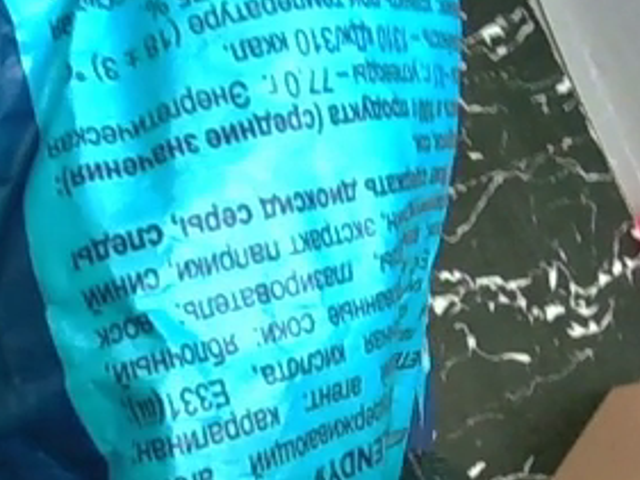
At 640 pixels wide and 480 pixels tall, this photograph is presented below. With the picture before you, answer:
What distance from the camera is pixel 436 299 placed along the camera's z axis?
48.9cm

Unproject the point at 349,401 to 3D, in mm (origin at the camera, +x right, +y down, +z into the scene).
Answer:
(3, 17, 94)

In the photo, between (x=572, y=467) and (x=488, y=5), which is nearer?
(x=572, y=467)

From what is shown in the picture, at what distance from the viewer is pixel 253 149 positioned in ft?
0.282

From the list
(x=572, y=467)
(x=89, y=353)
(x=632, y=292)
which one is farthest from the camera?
(x=632, y=292)

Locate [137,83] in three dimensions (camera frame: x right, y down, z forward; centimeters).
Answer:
(-1.7, -1.4, 8.4)

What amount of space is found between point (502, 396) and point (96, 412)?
0.430m

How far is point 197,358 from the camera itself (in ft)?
0.273

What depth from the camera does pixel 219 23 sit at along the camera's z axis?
0.086m

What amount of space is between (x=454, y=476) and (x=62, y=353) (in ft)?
0.212

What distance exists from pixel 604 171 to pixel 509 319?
4.88 inches

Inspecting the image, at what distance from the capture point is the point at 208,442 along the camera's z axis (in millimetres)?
83

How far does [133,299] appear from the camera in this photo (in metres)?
0.081

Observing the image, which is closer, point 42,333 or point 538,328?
point 42,333

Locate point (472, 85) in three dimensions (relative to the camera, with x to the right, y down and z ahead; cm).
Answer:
(8.8, -8.8, 54.0)

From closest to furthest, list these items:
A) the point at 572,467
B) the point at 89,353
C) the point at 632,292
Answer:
the point at 89,353, the point at 572,467, the point at 632,292

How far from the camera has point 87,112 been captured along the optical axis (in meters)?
0.082

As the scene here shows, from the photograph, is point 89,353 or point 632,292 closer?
point 89,353

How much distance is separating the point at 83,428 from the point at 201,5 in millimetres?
41

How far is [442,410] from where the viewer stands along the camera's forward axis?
1.542ft

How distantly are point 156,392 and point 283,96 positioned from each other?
3.0cm

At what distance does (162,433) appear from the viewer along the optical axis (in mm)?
81

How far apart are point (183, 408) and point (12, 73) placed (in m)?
0.033
